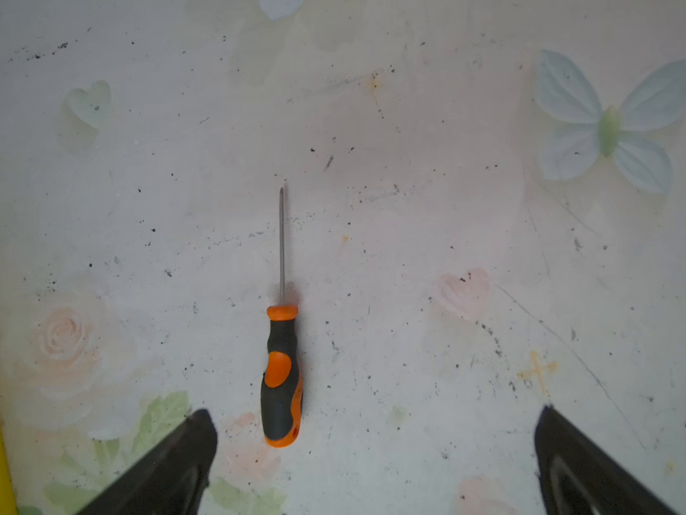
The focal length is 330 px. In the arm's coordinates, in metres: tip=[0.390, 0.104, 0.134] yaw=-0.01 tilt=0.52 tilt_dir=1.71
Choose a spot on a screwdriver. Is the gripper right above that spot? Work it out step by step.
Screwdriver: pixel (281, 388)
Going straight down, the gripper lands at: (386, 326)
Offset right in the image ≈ -0.063 m
Offset up in the image ≈ -0.031 m
Image right, in the arm's axes = (cos(yaw), sin(yaw)) = (cos(-0.01), sin(-0.01)) = (1.000, -0.010)
Image up, in the arm's axes = (-sin(yaw), cos(yaw)) = (0.010, 1.000)
Move = offset right · image right + offset up · image up = -0.063 · (1.000, -0.010) + (-0.031) · (0.010, 1.000) = (-0.063, -0.030) m
Target = tip + move = (0.390, 0.104) + (-0.063, -0.030) = (0.327, 0.074) m
Length of the move = √((-0.063)² + (-0.030)²) = 0.070 m
Lined up (within 0.02 m)? 0.070 ≥ 0.02, so no
